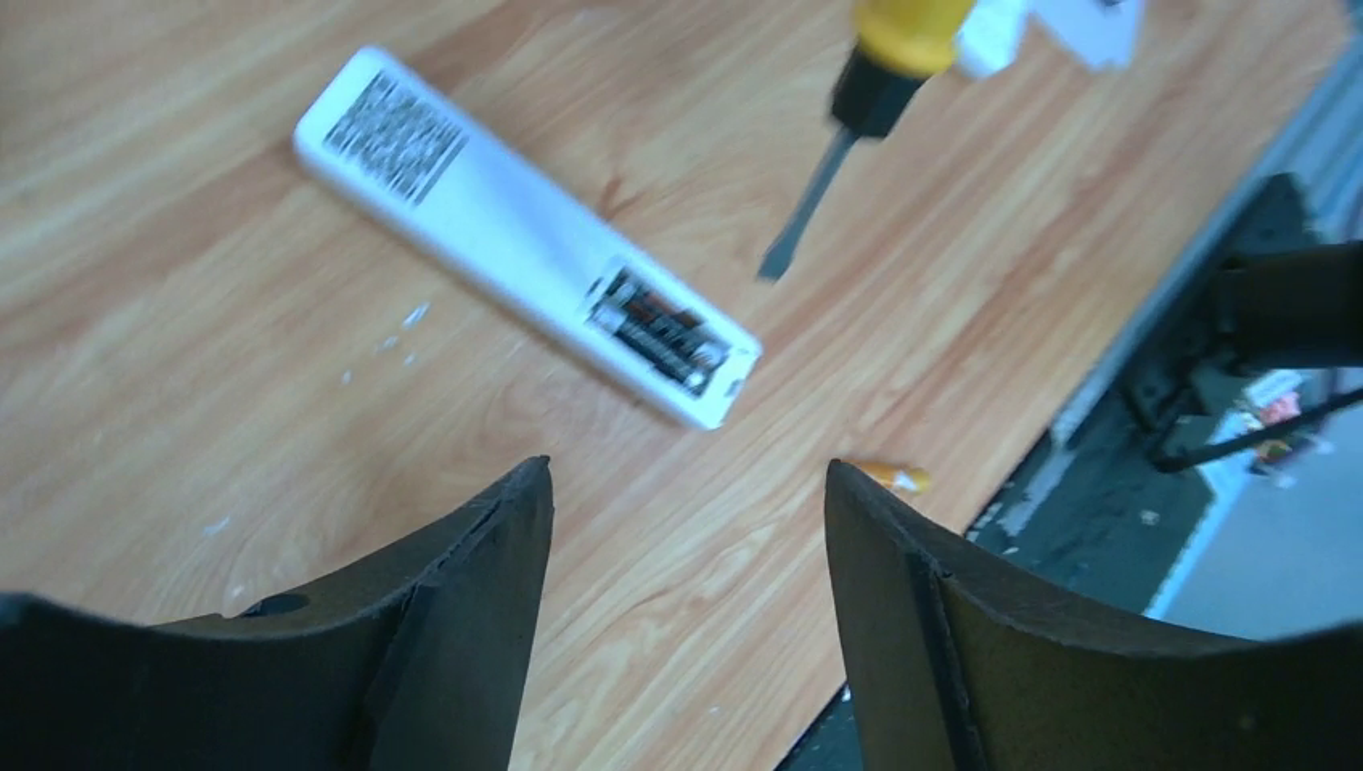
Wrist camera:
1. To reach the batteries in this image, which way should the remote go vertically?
down
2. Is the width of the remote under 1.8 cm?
no
